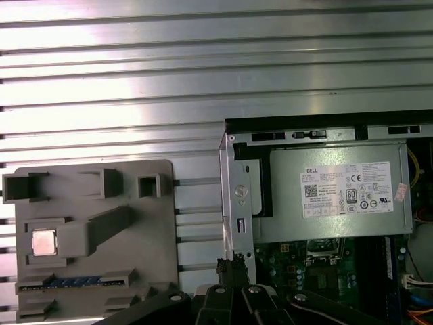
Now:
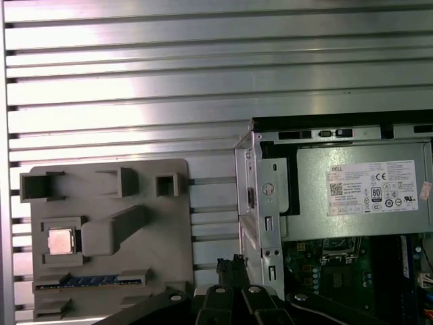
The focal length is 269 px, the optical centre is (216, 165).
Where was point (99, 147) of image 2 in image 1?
[84, 148]
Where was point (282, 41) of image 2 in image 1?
[267, 42]
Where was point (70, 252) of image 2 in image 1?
[53, 253]
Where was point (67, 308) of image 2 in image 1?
[51, 309]
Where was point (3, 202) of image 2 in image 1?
out of view
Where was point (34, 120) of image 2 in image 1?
[19, 121]
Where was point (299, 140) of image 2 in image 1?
[272, 141]
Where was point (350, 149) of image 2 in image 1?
[325, 151]
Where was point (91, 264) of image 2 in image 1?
[75, 265]
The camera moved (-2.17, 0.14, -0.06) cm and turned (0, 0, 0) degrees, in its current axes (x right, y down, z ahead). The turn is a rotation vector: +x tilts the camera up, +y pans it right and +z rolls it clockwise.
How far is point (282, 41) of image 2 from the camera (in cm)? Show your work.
Match in image 1: (267, 42)
Lens distortion: small
With the camera's turn undone = (267, 42) rotated by (0, 0, 0) degrees = (267, 42)
Parallax in x = 267 − 282 = -15 px
Pixels from centre = 267 − 216 = 51 px
Depth = (focal length × move right − pixels from centre × move ahead) ÷ parallax = (269 × (-2.17) − 51 × (-0.06)) ÷ (-15) = (-583.73 − (-3.06)) ÷ (-15) = -580.67 ÷ (-15) = 38.7 cm
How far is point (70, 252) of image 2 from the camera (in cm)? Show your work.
Match in image 1: (53, 253)
Lens distortion: small
With the camera's turn undone = (53, 253) rotated by (0, 0, 0) degrees = (53, 253)
Parallax in x = 53 − 70 = -17 px
Pixels from centre = 53 − 216 = -163 px
Depth = (focal length × move right − pixels from centre × move ahead) ÷ parallax = (269 × (-2.17) − (-163) × (-0.06)) ÷ (-17) = (-583.73 − 9.78) ÷ (-17) = -593.51 ÷ (-17) = 34.9 cm
